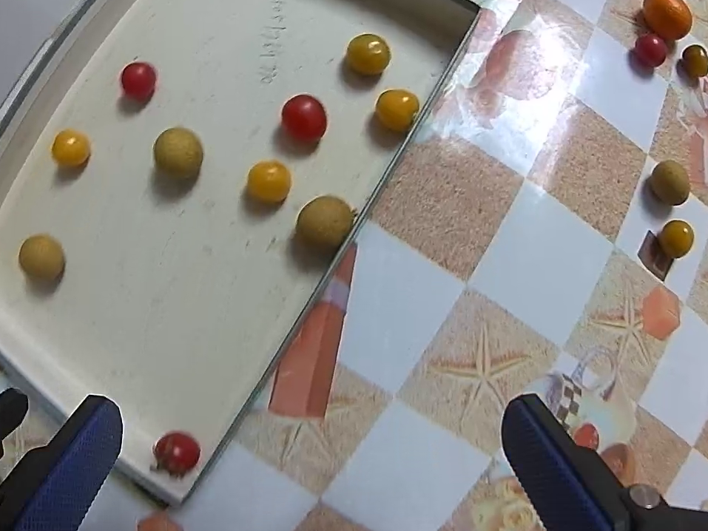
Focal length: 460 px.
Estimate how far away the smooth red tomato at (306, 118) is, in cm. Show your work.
Real size ≈ 2.2 cm
Edges: (281, 118), (326, 118)
Apparent size = 326 − 281 = 45 px
Depth = focal length × real size / apparent size = 460 × 2.2 / 45 = 22.5 cm
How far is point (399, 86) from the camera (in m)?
0.229
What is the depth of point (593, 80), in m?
0.221
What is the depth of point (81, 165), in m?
0.241
